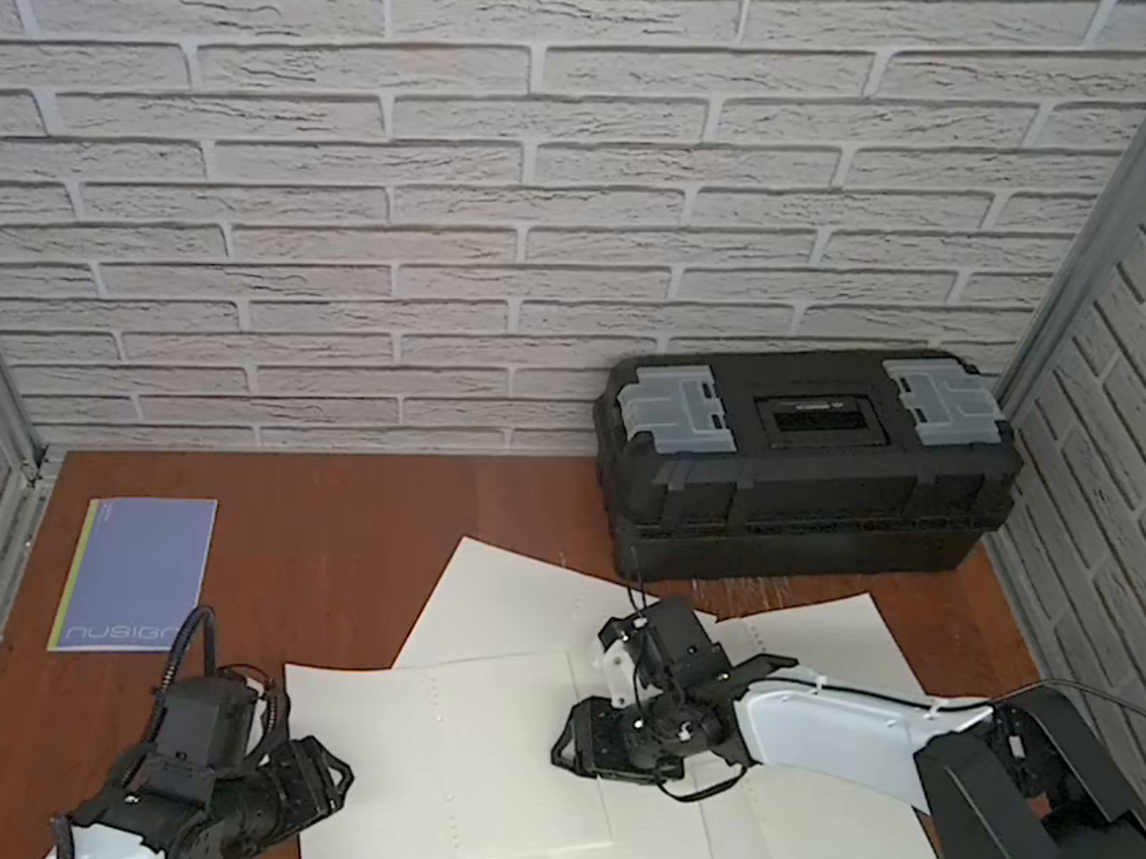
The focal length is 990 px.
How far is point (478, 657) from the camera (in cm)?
104.7
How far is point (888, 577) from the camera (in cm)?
112.0
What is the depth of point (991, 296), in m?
1.095
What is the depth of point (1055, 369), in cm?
112.6
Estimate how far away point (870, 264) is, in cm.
106.6
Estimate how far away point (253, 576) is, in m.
1.114
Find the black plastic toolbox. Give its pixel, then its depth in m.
(716, 465), 0.994 m
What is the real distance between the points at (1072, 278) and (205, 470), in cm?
99.6
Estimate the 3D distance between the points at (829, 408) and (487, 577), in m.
0.405
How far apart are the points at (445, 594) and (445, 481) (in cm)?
18.4
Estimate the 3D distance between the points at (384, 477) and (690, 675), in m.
0.564
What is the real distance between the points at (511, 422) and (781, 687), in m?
0.636
